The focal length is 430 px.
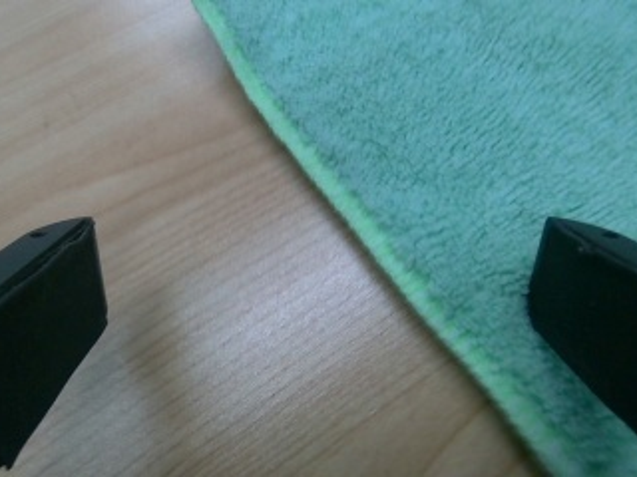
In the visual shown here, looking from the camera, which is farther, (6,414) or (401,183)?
(401,183)

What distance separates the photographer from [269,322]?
0.332ft

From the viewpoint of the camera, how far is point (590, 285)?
0.074 meters

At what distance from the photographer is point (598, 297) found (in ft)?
0.240

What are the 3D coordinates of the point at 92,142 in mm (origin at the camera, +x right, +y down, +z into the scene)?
(-67, -29, 123)

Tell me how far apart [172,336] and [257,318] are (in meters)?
0.021

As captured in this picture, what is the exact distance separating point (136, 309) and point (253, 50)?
7.8 centimetres

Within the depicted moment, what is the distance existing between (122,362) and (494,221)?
3.56 inches

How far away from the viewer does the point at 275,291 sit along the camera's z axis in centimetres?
10.4

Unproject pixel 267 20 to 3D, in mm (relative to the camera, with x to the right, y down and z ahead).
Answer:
(-15, -64, 126)

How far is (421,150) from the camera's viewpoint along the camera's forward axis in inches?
4.14

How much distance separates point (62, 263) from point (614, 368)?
9.1 cm

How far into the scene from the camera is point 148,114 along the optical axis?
127 mm

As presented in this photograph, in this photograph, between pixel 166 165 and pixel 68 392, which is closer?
pixel 68 392

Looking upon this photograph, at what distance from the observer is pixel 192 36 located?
13.9 centimetres

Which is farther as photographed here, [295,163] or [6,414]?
[295,163]

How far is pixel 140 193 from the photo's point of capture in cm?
11.6

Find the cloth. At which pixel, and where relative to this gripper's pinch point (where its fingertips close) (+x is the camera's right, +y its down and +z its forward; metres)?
[484, 130], offset (0.038, -0.028, -0.005)
